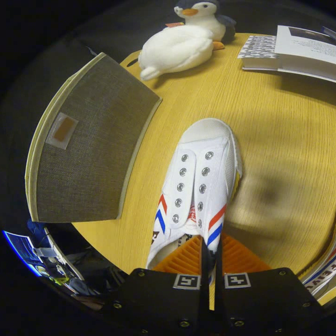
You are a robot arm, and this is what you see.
Checking: how far is the grey fabric box at (91, 144) from my camera right now in cm? Roughly is fine. Answer in JSON.
Answer: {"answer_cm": 19}
Estimate the distance between the camera and the bench at (283, 121). Measure in cm. Roughly is fine. Answer in JSON.
Answer: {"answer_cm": 15}
whats closer to the camera the spot at (215, 59) or the spot at (288, 244)
Answer in JSON.
Answer: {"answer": "spot at (288, 244)"}
nearer the camera? the spot at (295, 105) or the spot at (152, 140)
Answer in JSON.
Answer: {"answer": "spot at (295, 105)"}
Range to the spot at (240, 70) in cm? Roughly is fine. Answer in JSON.
Answer: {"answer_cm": 20}
